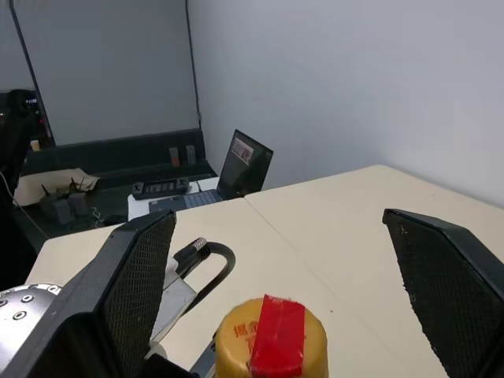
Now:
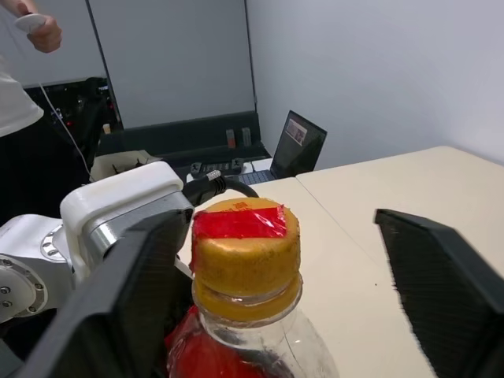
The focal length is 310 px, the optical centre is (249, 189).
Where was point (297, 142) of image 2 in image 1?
[243, 161]
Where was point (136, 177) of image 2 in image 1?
moved
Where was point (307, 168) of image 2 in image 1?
[254, 186]
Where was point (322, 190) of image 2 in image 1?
[271, 211]
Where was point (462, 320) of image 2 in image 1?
on the gripper
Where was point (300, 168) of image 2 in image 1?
[246, 186]
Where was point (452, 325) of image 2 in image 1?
on the gripper
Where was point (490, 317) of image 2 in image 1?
on the gripper
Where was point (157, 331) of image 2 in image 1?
on the gripper
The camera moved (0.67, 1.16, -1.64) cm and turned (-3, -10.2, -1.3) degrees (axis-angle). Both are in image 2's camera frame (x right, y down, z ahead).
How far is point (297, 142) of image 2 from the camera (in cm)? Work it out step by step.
In image 1: (243, 161)
Lens distortion: small
Without the rotation = (243, 161) rotated by (3, 10.2, 1.3) degrees = (300, 145)
Parallax in x = 300 - 297 = 3 px, too small to triangulate
Estimated depth ≈ 94.6 cm
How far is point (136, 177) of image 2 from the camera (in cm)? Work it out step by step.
In image 1: it moved, so can't triangulate
Estimated depth ≈ 13.0 cm
